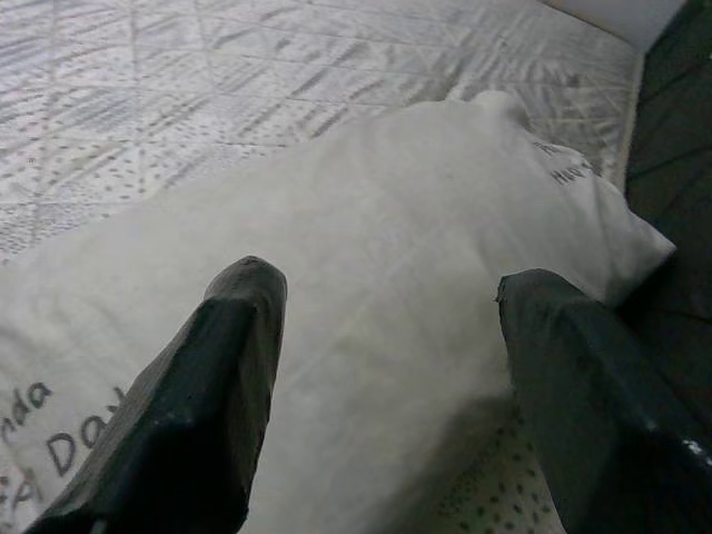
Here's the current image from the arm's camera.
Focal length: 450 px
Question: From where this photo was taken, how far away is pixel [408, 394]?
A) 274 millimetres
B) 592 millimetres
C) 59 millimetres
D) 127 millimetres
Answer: A

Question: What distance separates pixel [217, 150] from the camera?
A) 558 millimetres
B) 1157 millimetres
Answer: A

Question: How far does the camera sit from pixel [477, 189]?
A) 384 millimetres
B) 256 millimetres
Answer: A

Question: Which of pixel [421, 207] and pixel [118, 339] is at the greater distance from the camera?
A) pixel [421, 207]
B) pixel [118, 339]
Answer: A

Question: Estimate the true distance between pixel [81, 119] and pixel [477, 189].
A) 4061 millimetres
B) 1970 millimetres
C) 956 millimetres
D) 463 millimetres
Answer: D

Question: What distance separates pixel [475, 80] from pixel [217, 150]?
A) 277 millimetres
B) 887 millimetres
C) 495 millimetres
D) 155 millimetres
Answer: C

